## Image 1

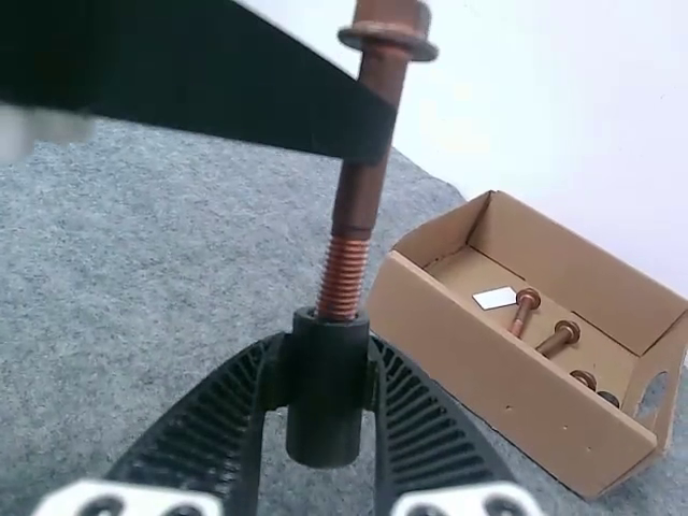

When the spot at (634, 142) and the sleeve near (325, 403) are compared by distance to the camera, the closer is the sleeve near (325, 403).
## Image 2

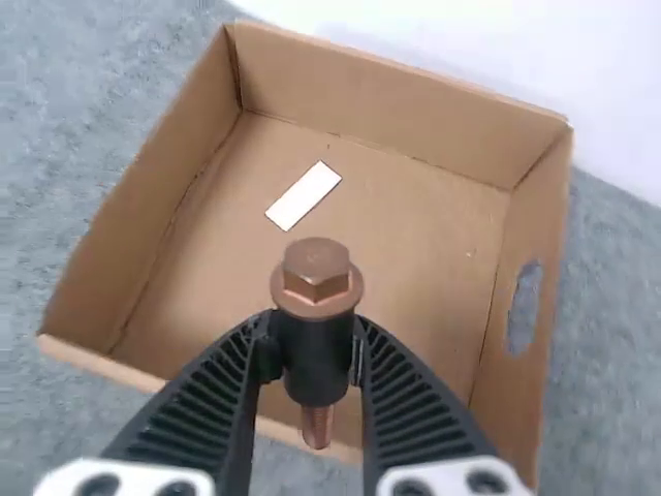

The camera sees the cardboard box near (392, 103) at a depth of 26.1 centimeters.
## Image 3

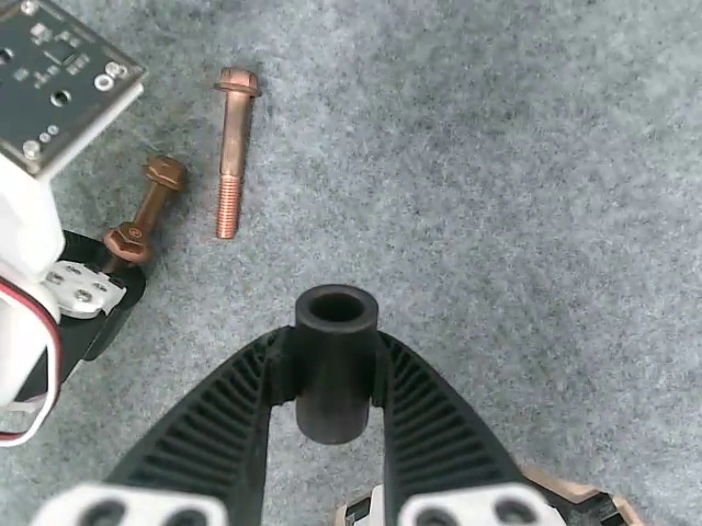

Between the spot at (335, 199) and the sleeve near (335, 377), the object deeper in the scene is the spot at (335, 199).
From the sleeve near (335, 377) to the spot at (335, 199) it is 12.7 centimeters.
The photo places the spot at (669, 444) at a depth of 22.5 centimeters.
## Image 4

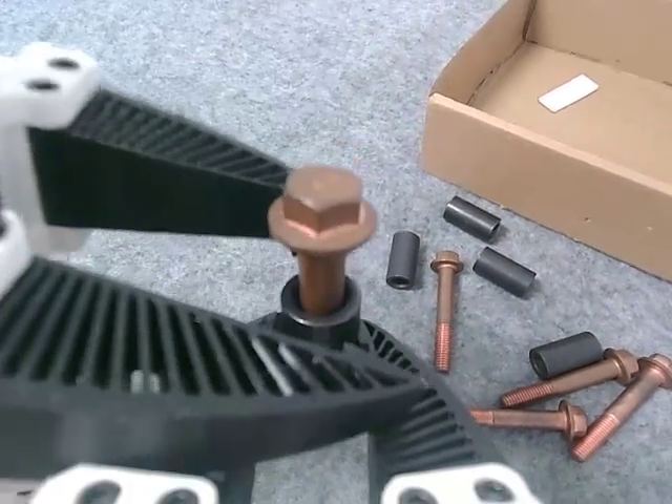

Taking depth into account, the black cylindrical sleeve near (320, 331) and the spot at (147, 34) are 45.8 centimeters apart.
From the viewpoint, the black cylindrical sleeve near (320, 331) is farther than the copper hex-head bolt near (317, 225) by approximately 2.2 centimeters.
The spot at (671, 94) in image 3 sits 21.0 centimeters from the camera.
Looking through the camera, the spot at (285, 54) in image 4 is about 42.9 centimeters away.
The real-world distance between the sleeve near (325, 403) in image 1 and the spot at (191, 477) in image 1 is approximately 4.5 centimeters.
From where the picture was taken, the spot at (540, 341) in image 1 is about 39.9 centimeters away.
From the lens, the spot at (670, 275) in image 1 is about 43.4 centimeters away.
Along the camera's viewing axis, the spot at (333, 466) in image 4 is 25.1 centimeters out.
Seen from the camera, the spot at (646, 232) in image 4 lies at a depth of 27.2 centimeters.
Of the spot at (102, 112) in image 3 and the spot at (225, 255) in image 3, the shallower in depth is the spot at (102, 112) in image 3.
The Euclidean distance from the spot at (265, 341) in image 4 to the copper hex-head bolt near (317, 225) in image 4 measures 2.2 centimeters.
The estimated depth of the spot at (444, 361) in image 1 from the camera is 32.2 centimeters.
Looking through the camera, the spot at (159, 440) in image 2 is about 8.3 centimeters away.
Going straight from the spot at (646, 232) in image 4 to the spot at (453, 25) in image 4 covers 26.6 centimeters.
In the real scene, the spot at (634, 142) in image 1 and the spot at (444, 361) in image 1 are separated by 27.4 centimeters, point to point.
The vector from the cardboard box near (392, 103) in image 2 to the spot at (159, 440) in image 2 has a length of 22.0 centimeters.
